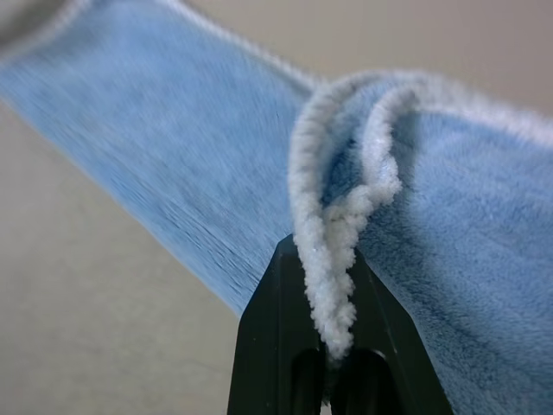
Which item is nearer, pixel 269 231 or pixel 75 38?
pixel 269 231

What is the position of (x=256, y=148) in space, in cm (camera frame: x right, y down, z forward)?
(-0.6, -2.1, 12.0)

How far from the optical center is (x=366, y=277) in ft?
0.223

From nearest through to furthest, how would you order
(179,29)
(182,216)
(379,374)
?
(379,374) → (182,216) → (179,29)

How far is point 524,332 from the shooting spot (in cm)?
8.0

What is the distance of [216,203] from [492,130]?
87 mm

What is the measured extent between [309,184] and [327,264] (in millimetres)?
21

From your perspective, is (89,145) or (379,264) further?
(89,145)

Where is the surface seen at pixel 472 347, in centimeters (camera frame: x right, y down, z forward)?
(5.0, 3.5, 8.4)

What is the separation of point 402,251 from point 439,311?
0.058 feet

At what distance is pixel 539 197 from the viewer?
8.6 cm

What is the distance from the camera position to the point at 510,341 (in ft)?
0.265

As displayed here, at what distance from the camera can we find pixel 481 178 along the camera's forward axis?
9.1 centimetres

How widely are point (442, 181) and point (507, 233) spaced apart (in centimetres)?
2.0

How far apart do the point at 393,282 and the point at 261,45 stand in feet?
0.401

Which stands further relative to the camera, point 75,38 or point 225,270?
point 75,38

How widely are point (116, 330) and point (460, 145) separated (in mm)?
144

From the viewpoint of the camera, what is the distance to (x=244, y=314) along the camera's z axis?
64 millimetres

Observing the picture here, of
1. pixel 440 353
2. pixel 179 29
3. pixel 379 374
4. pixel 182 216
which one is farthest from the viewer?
pixel 179 29

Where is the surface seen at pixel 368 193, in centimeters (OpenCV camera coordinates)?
(2.4, -0.3, 8.5)

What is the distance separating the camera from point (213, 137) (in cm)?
13.4

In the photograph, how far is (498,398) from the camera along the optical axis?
0.262 ft

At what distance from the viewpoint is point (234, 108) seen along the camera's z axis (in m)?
0.141
